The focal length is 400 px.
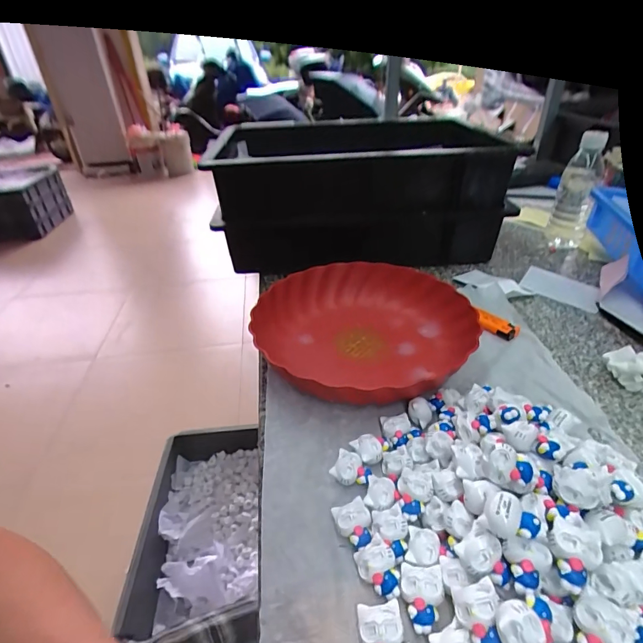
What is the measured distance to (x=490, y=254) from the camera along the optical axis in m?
0.640

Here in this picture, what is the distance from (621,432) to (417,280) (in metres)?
0.271

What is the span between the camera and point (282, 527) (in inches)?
11.74

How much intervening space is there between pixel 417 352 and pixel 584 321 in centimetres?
22.7

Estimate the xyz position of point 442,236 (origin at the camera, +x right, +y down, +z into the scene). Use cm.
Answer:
(18.3, -12.9, 60.4)

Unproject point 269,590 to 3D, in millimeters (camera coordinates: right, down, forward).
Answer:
(-34, 178, 263)

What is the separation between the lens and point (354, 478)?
1.043 ft

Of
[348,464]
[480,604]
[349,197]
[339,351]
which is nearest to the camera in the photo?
[480,604]

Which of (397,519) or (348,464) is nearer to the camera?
(397,519)

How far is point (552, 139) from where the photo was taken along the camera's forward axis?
109.1 cm

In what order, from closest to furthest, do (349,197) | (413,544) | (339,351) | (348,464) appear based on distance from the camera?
(413,544) → (348,464) → (339,351) → (349,197)

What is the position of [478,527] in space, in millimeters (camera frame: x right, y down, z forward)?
(96, 126, 244)

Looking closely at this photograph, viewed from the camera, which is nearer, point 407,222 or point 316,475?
point 316,475

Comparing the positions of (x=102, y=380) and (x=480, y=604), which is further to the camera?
(x=102, y=380)

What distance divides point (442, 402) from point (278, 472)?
0.539ft

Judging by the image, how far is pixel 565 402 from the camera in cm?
38.5

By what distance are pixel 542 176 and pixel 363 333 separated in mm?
797

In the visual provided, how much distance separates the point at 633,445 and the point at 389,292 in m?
0.307

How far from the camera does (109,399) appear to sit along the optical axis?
150.5 centimetres

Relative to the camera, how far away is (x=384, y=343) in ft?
1.594

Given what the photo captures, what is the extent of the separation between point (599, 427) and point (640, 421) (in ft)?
0.142

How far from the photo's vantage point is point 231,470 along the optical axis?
1052mm

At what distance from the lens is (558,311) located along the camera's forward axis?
0.522m
